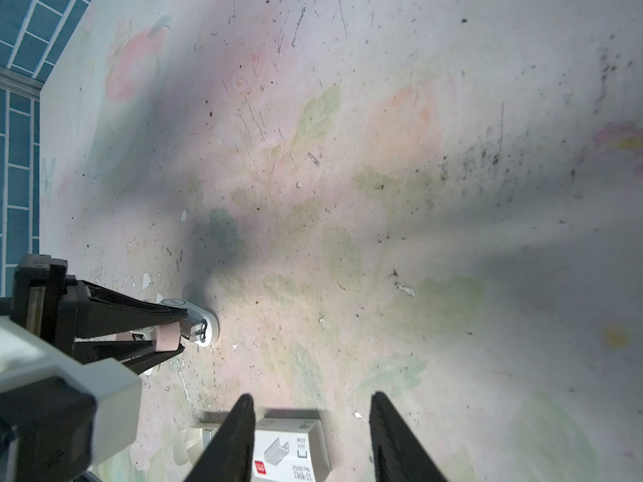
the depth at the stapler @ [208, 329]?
The stapler @ [208, 329] lies at roughly 23 centimeters from the camera.
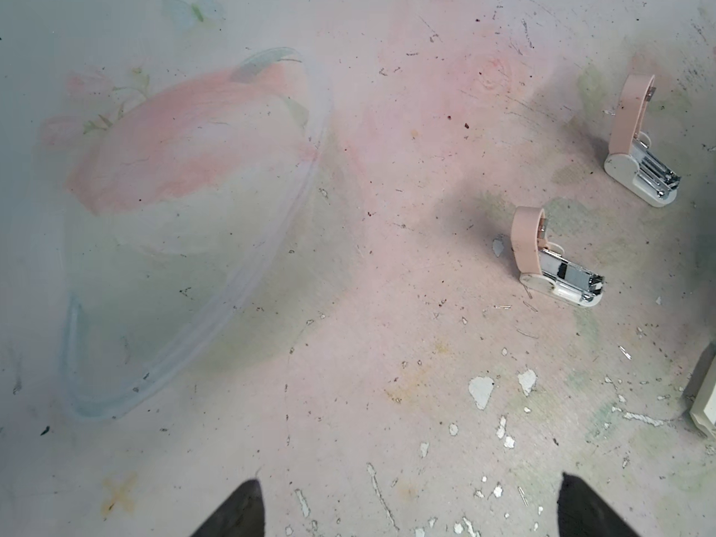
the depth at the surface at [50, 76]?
The surface at [50, 76] lies at roughly 30 centimeters from the camera.
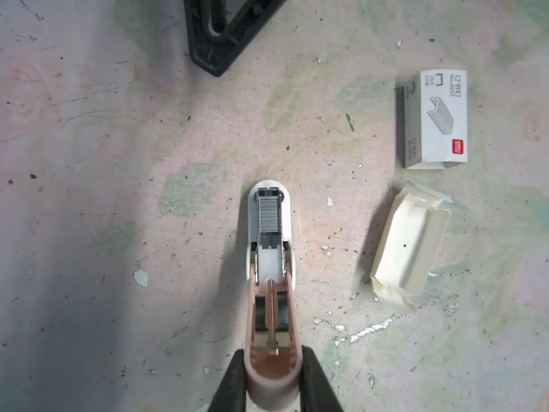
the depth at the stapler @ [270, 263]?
The stapler @ [270, 263] lies at roughly 12 centimeters from the camera.
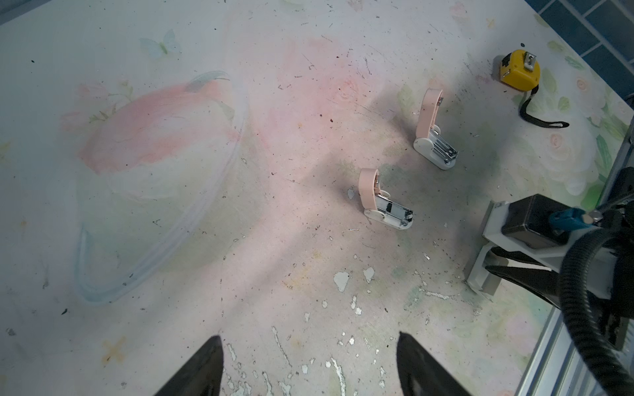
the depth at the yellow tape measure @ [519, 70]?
The yellow tape measure @ [519, 70] lies at roughly 34 centimeters from the camera.
